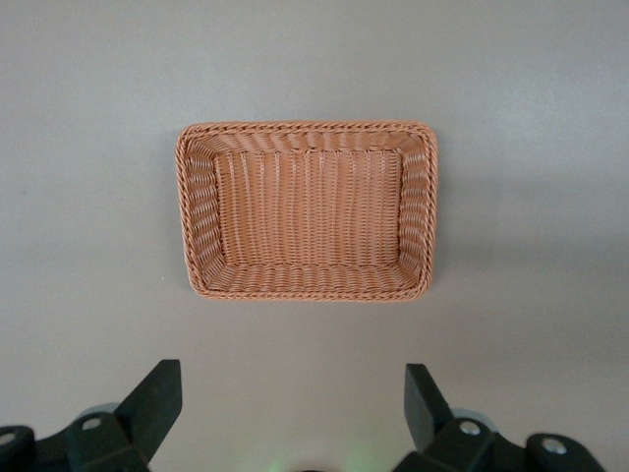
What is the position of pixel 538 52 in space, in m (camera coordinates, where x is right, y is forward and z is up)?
(0.302, 0.517, 0.257)

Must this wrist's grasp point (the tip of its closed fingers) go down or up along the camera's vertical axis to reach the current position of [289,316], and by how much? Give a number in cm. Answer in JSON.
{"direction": "down", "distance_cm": 6.1}

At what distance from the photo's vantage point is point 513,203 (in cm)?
56.5

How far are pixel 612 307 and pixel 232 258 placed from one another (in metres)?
0.61

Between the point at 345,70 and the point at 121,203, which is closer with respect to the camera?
the point at 345,70

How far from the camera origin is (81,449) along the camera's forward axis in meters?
0.09

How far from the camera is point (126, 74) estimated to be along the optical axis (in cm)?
54.0

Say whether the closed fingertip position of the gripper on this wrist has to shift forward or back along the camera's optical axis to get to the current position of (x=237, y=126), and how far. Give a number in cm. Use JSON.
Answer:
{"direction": "forward", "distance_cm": 33.0}

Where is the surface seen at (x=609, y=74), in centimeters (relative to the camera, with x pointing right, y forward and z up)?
(40.2, 52.1, 22.9)

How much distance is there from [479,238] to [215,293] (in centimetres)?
40.2

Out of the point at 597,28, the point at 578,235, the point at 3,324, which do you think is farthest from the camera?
the point at 3,324

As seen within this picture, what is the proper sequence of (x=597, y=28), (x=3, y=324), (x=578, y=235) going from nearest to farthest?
(x=597, y=28), (x=578, y=235), (x=3, y=324)

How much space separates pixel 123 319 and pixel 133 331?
27 mm

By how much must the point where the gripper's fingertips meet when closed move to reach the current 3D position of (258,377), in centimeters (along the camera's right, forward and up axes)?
(-8.9, 48.1, -17.0)

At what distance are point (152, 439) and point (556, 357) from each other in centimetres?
67.9

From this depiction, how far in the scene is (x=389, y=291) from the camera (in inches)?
21.48

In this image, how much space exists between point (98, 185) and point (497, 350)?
684mm

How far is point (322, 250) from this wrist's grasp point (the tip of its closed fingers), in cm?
42.8

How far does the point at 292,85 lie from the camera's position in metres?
0.54

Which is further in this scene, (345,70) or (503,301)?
(503,301)

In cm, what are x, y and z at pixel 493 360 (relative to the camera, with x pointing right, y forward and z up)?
(29.1, 62.4, -19.8)

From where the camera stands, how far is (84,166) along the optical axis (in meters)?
0.57

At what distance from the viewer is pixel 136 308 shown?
0.62m

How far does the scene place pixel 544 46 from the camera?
51.5 centimetres

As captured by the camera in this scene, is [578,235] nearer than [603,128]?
No

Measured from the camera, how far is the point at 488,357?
24.55 inches

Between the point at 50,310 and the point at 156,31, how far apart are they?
474 mm
